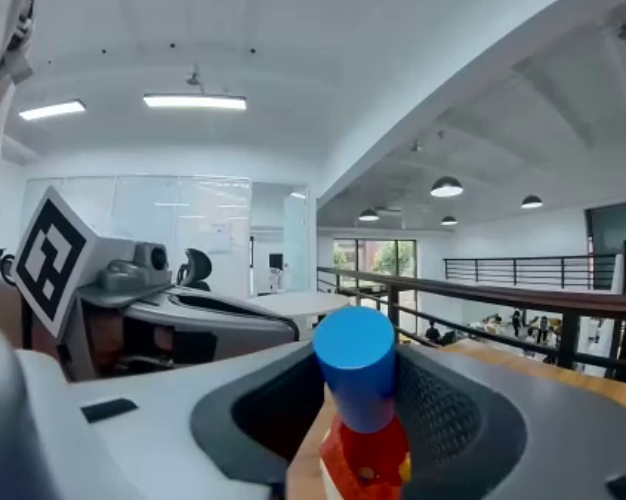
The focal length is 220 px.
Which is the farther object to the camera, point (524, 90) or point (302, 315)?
point (524, 90)

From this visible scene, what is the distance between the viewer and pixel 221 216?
3504mm

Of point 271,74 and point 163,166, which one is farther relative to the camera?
point 163,166

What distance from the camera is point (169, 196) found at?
335.0 centimetres

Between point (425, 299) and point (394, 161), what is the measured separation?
5.155 metres

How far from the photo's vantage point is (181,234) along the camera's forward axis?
3.368 meters

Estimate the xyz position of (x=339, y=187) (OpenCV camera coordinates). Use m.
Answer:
(0.364, -0.902, 3.121)

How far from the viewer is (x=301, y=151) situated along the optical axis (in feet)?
12.220

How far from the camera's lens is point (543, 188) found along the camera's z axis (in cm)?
383.9

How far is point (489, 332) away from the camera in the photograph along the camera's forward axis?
871 millimetres

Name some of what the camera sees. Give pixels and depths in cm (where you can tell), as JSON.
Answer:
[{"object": "red-lined container", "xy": [363, 472]}, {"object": "cylinder", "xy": [357, 366], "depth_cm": 7.6}]

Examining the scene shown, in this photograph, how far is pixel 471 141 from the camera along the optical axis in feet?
11.935

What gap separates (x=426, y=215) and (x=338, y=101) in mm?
4901

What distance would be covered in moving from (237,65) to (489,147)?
5.080 m

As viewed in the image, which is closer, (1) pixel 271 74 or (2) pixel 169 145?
(1) pixel 271 74

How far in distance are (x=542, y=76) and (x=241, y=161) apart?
4.853 metres

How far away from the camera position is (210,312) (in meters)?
0.145

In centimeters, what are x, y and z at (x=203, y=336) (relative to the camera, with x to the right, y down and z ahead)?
(-6.6, 5.1, 12.7)
